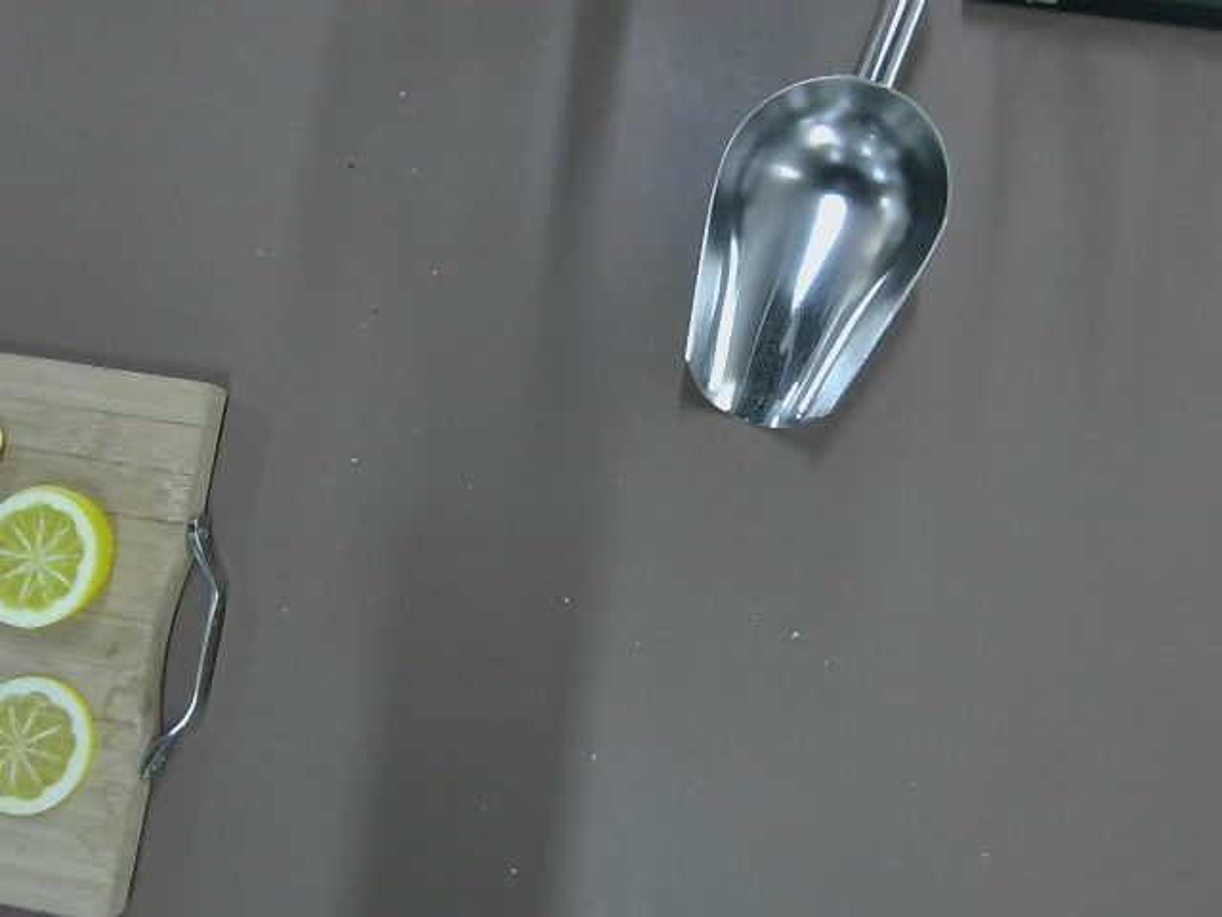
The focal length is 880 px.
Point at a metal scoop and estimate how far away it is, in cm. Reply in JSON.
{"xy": [820, 251], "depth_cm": 38.0}
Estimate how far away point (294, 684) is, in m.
0.398
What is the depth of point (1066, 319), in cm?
39.7
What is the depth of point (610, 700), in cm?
39.0
